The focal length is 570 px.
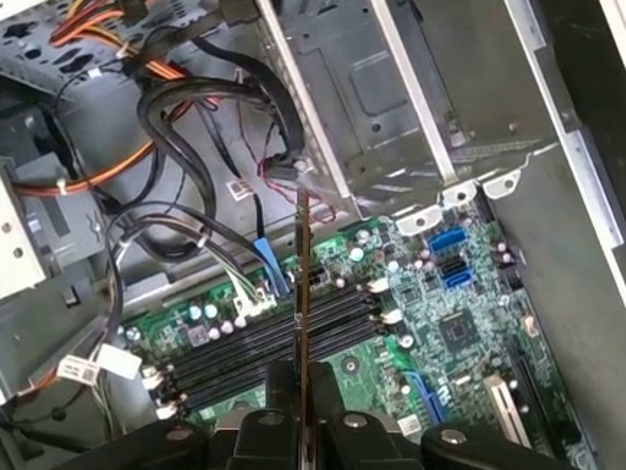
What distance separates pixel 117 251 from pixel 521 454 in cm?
25.8

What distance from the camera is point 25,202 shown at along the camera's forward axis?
29.7 centimetres

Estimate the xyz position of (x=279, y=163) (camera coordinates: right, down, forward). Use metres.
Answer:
(-0.018, -0.038, 0.303)

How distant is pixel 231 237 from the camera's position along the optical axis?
30.9 cm

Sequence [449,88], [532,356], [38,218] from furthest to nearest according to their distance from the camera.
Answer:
1. [532,356]
2. [449,88]
3. [38,218]

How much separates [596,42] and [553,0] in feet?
0.067

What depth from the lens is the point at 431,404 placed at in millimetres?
368

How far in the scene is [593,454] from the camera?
0.392 metres

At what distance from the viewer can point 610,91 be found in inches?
7.94

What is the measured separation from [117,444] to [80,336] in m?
0.198

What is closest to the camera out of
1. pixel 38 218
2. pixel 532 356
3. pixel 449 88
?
pixel 38 218

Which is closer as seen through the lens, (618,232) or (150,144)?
(618,232)

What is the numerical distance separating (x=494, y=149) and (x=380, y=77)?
0.370 feet

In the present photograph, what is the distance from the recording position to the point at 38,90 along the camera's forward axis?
28.4 centimetres

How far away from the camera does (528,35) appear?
0.204m

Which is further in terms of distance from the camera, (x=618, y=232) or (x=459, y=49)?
(x=459, y=49)

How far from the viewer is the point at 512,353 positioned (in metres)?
0.378

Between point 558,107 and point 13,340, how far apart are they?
231 mm

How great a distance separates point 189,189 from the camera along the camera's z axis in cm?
35.6

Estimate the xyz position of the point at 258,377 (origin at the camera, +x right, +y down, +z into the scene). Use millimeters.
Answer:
(-35, 89, 361)

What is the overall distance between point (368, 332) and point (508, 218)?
0.109m

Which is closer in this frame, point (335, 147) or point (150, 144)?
point (150, 144)

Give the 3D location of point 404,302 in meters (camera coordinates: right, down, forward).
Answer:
(0.057, 0.042, 0.369)
